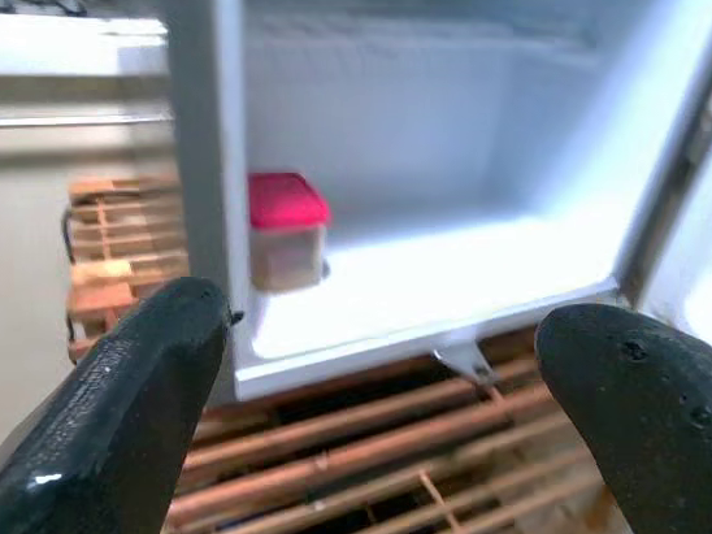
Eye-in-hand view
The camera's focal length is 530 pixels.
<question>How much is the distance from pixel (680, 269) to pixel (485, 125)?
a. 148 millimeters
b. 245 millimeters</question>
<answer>b. 245 millimeters</answer>
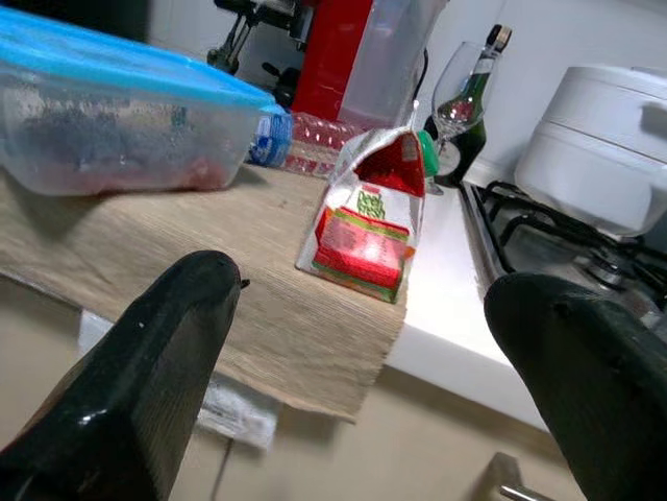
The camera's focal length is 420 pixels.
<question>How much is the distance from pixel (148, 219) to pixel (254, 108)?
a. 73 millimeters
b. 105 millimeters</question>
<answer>b. 105 millimeters</answer>
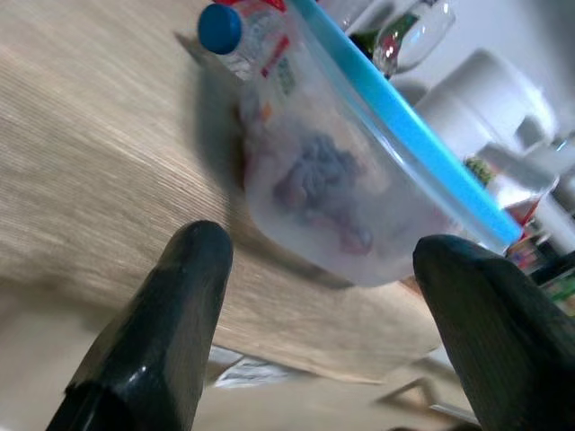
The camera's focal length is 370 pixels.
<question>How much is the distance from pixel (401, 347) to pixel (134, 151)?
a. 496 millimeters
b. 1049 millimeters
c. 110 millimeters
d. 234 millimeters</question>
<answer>d. 234 millimeters</answer>
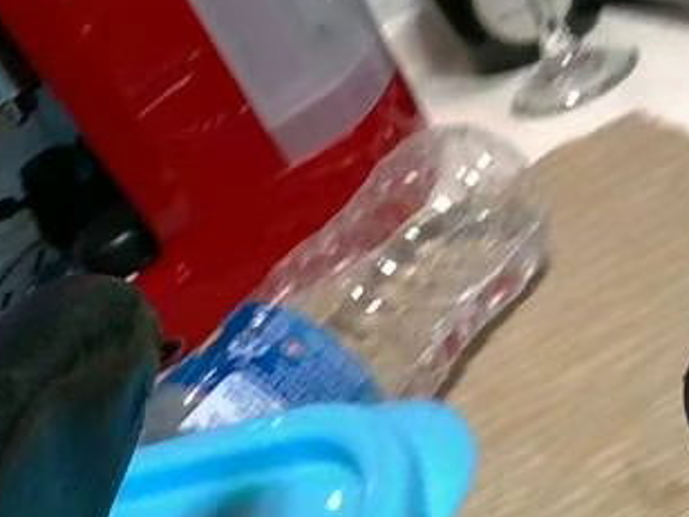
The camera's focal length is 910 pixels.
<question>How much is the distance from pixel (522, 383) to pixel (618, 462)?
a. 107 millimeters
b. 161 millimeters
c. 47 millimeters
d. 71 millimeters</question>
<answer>c. 47 millimeters</answer>
